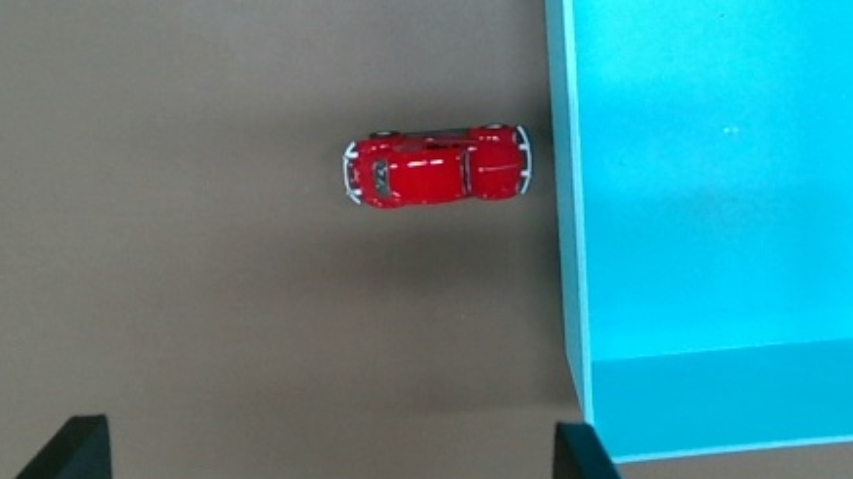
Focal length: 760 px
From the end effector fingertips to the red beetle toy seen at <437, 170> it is 285 mm.
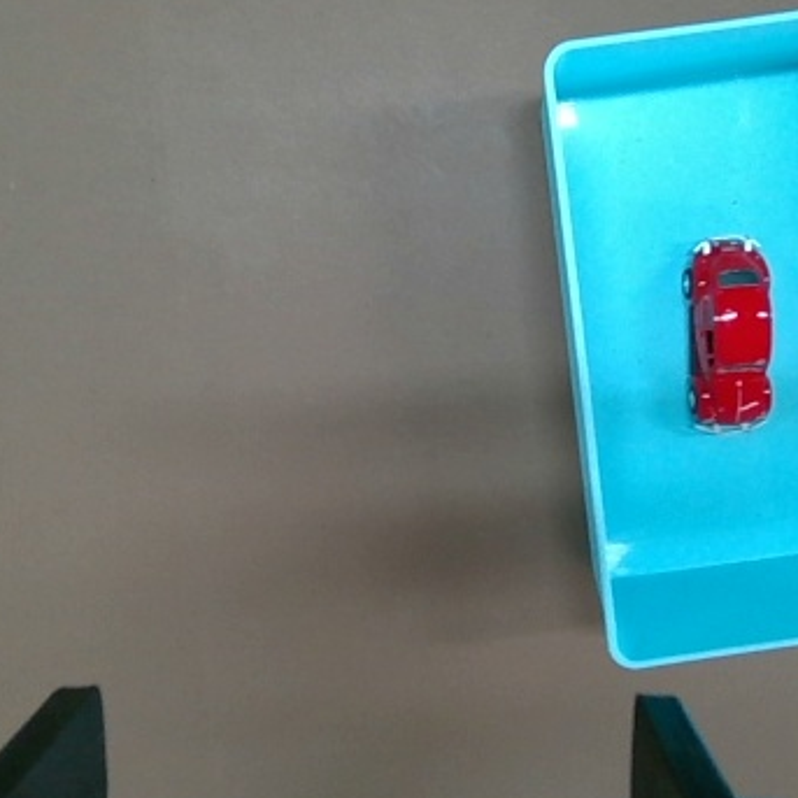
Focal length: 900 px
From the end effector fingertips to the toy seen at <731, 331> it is 392 mm.
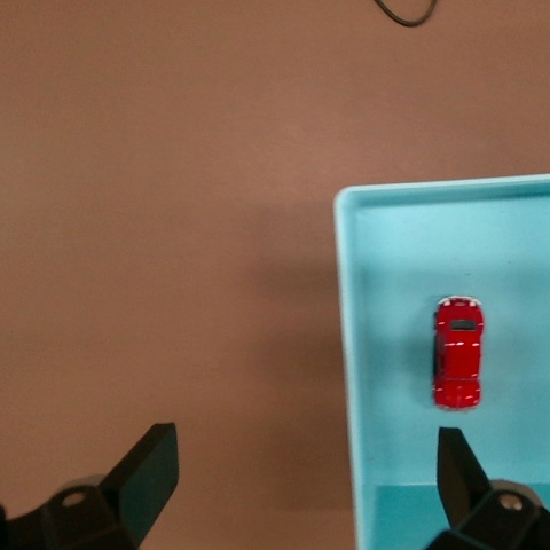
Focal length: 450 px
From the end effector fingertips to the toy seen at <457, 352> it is 267 mm.
